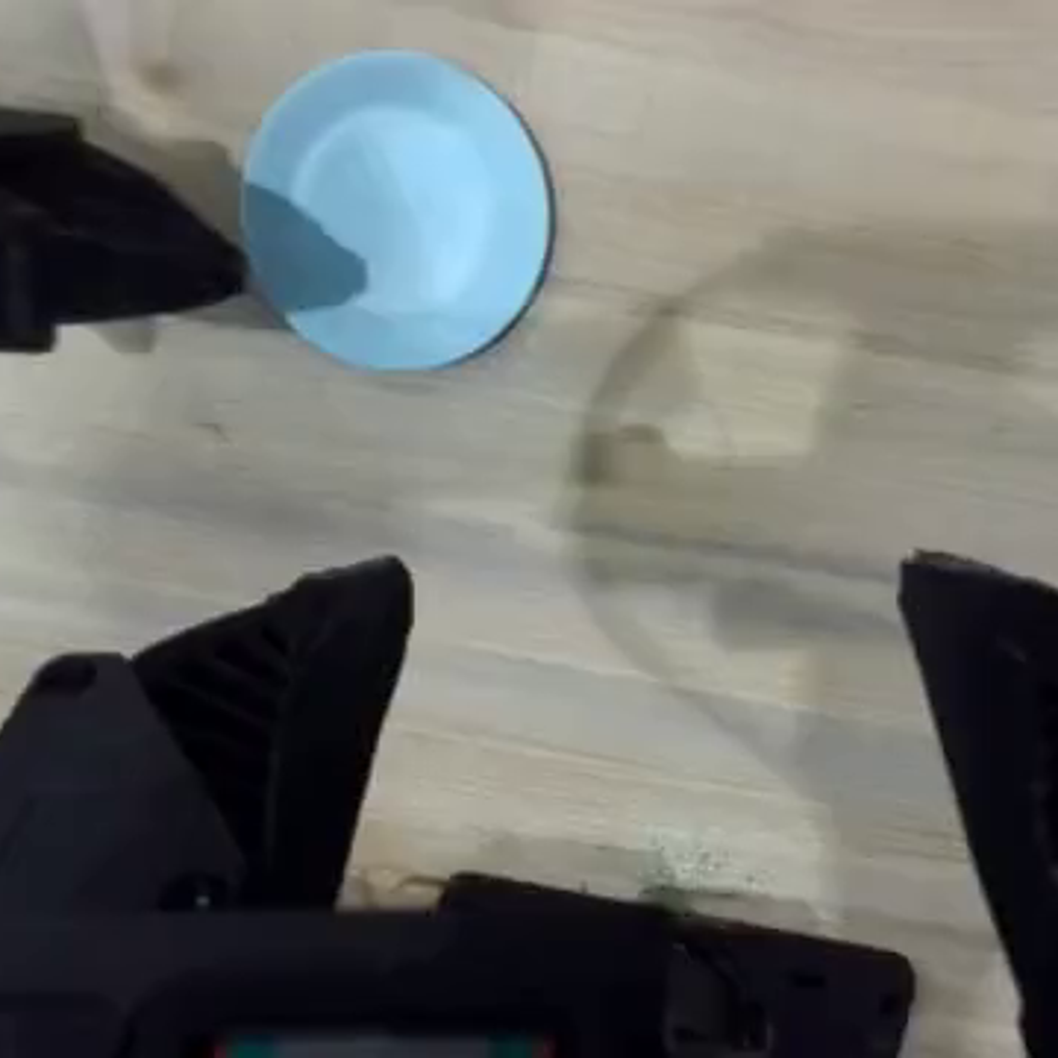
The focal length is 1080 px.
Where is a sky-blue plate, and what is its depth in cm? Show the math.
Pixel: (398, 192)
Endpoints: (242, 210), (551, 210)
Apparent size = 551 − 242 = 309 px
Physical size ≈ 11.6 cm
Depth = focal length × physical size / apparent size = 1080 × 11.6 / 309 = 40.5 cm
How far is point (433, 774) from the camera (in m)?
0.447
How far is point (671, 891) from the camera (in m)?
0.451
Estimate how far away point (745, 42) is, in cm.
38.6
